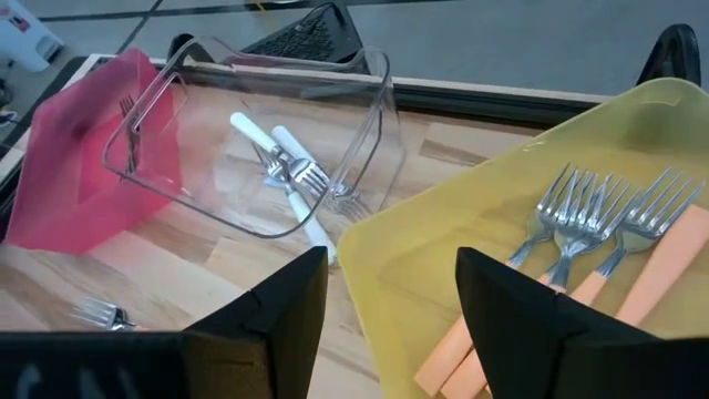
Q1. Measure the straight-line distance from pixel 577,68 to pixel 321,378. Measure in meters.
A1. around 1.44 m

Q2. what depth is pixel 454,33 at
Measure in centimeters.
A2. around 157 cm

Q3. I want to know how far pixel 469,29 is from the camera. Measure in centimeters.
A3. around 155 cm

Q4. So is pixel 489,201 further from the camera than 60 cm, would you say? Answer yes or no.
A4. no

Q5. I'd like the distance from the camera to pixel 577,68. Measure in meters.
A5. around 1.28 m

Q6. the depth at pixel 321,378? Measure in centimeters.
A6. around 28 cm

